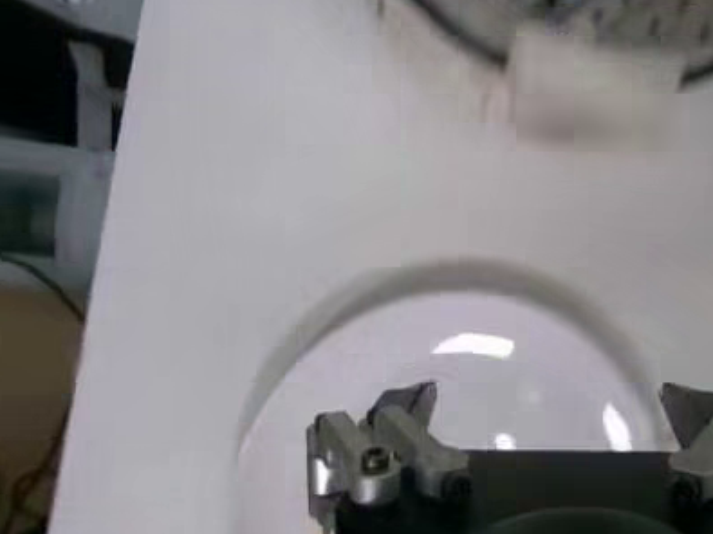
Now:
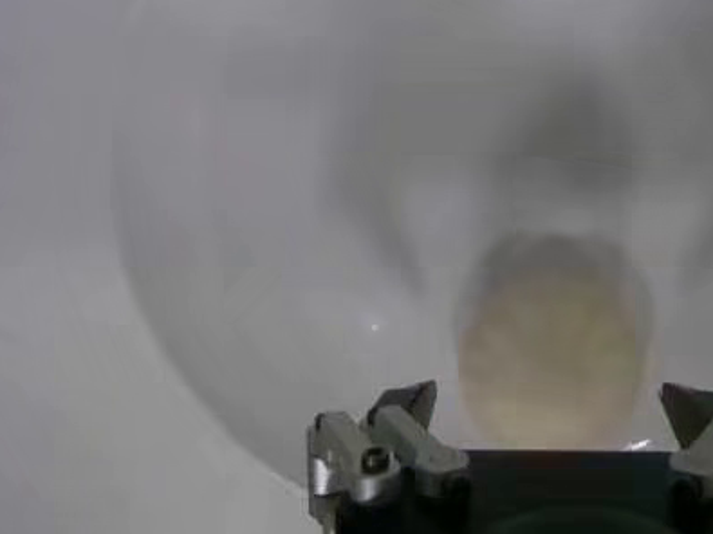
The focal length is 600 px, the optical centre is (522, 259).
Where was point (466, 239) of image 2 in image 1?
out of view
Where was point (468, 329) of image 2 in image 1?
out of view
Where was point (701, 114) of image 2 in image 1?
hidden
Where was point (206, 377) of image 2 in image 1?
out of view
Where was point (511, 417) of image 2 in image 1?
out of view
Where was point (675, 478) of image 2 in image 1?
on the gripper
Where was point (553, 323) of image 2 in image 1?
out of view
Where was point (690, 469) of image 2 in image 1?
on the gripper
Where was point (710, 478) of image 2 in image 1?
on the gripper
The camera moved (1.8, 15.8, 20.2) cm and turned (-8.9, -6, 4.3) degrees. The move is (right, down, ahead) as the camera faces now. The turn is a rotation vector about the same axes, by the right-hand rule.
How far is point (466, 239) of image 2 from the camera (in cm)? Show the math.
Same point in image 1: out of view, so can't triangulate
Depth ~ 27.4 cm
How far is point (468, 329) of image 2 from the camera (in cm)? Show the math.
Same point in image 1: out of view, so can't triangulate
Depth ~ 27.7 cm
